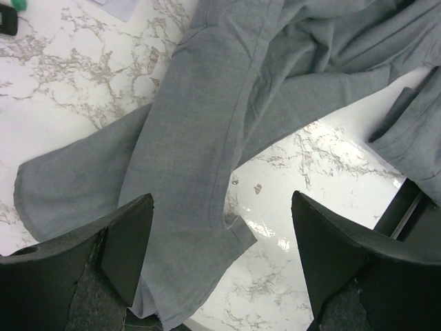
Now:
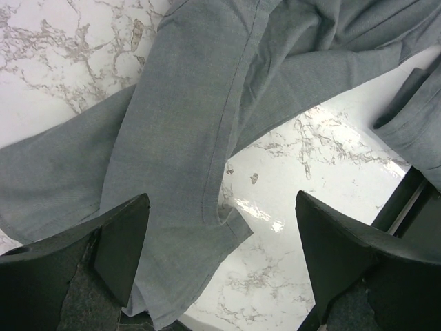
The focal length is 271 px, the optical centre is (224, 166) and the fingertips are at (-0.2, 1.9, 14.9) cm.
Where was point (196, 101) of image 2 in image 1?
[205, 117]
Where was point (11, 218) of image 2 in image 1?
[38, 222]
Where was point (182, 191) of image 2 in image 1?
[192, 198]
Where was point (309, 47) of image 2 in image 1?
[306, 69]
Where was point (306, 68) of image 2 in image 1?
[303, 88]
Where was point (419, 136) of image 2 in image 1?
[410, 149]
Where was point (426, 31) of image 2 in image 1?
[411, 55]
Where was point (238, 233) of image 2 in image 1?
[243, 241]
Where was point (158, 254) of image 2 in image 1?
[168, 258]
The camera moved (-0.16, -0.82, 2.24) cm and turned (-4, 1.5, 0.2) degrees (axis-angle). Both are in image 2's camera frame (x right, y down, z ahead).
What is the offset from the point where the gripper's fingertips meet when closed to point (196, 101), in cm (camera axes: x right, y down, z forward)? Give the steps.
Match in image 1: (205, 117)
Lens distortion: small
Corrected for the turn = (205, 117) rotated by (4, -1.5, -0.2) degrees = (197, 97)
Parallax in y = 97 - 101 = -4 px, too small to triangulate
Depth by eye ~ 21.7 cm
Right of the camera = (x - centre x) * depth / focal length = (196 - 224) * 21.7 / 271 = -2.2 cm
Down from the camera = (y - centre y) * depth / focal length = (101 - 166) * 21.7 / 271 = -5.2 cm
From the fingertips = (right, down, depth) - fingertips = (-2.2, -5.2, 21.7) - (-0.2, 1.9, 14.9) = (-2.0, -7.1, 6.8) cm
Would the fingertips close on that exact spot? no
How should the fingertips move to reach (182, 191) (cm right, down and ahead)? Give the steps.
Match in image 1: (192, 198)
Lens distortion: small, but the parallax is too slight for a reliable depth
Depth by eye ~ 22.9 cm
Right of the camera = (x - centre x) * depth / focal length = (182 - 224) * 22.9 / 271 = -3.5 cm
Down from the camera = (y - centre y) * depth / focal length = (191 - 166) * 22.9 / 271 = 2.1 cm
From the fingertips = (right, down, depth) - fingertips = (-3.5, 2.1, 22.9) - (-0.2, 1.9, 14.9) = (-3.3, 0.2, 8.0) cm
Would the fingertips close on that exact spot? no
